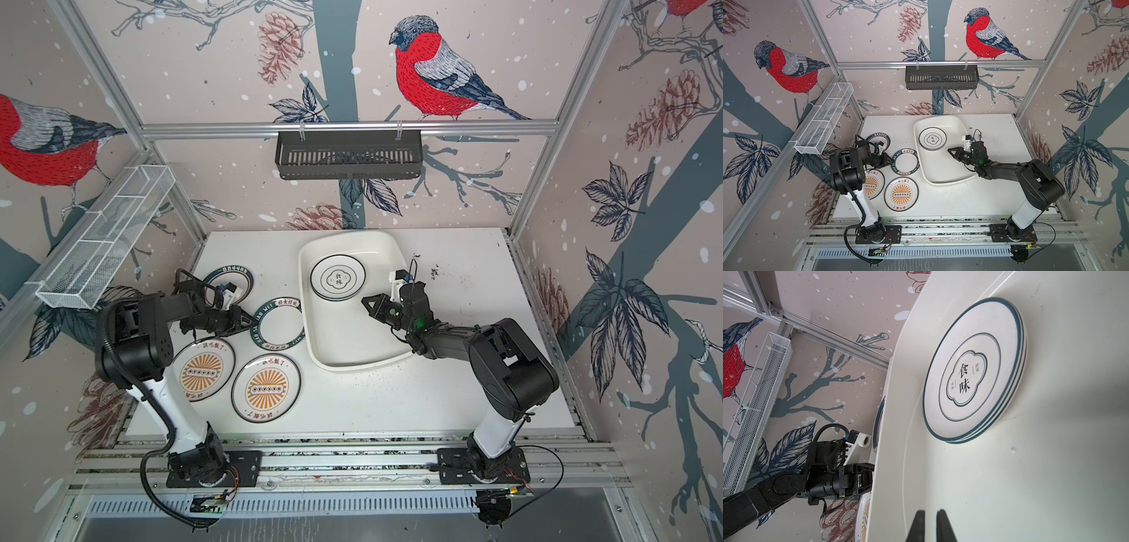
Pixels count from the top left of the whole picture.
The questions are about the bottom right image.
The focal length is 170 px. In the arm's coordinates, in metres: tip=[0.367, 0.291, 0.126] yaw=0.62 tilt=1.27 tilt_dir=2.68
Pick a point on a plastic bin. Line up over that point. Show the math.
Plastic bin: at (1056, 481)
Spot straight below the gripper: (1026, 520)
Offset right in the image ≈ 0.030 m
Offset up in the image ≈ 0.024 m
Image right, in the arm's axes = (cos(yaw), sin(yaw)) = (cos(0.62), sin(0.62)) = (0.814, 0.581)
Image up, in the arm's axes = (-sin(yaw), cos(yaw)) = (-0.581, 0.814)
Move = offset right · image right + offset up · image up = 0.030 · (0.814, 0.581) + 0.024 · (-0.581, 0.814) = (0.010, 0.037) m
Goal = tip + move = (0.367, 0.291) + (0.010, 0.037) = (0.377, 0.328) m
Length of the move = √(0.010² + 0.037²) = 0.038 m
Lined up already (within 0.02 m)? 0.038 ≥ 0.02, so no
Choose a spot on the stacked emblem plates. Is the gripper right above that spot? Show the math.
Stacked emblem plates: at (969, 376)
Spot straight below the gripper: (1026, 520)
Offset right in the image ≈ -0.022 m
Offset up in the image ≈ 0.159 m
Image right, in the arm's axes = (cos(yaw), sin(yaw)) = (cos(0.62), sin(0.62)) = (0.814, 0.581)
Image up, in the arm's axes = (-sin(yaw), cos(yaw)) = (-0.581, 0.814)
Move = offset right · image right + offset up · image up = -0.022 · (0.814, 0.581) + 0.159 · (-0.581, 0.814) = (-0.110, 0.117) m
Goal = tip + move = (0.367, 0.291) + (-0.110, 0.117) = (0.257, 0.408) m
Length of the move = √((-0.110)² + 0.117²) = 0.161 m
Lined up (within 0.02 m)? 0.161 ≥ 0.02, so no
